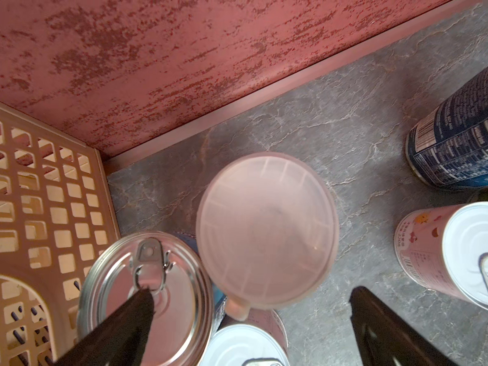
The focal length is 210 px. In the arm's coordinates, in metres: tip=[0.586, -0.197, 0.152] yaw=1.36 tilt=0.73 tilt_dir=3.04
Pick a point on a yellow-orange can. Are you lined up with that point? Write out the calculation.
Yellow-orange can: pixel (267, 231)
Where the gripper would land, going straight down: (251, 297)
Offset right in the picture ≈ 0.008 m
Offset up in the picture ≈ 0.027 m
Picture right, in the arm's axes = (cos(yaw), sin(yaw)) = (cos(1.36), sin(1.36)) = (0.209, 0.978)
Picture up, in the arm's axes = (-sin(yaw), cos(yaw)) = (-0.978, 0.209)
Move = offset right × picture right + offset up × picture up = 0.008 × (0.209, 0.978) + 0.027 × (-0.978, 0.209) = (-0.025, 0.013) m
Goal = tip + move = (0.586, -0.197) + (-0.025, 0.013) = (0.561, -0.184) m
Length of the move = √((-0.025)² + 0.013²) = 0.028 m
Lined up (within 0.02 m)? 0.028 ≥ 0.02, so no
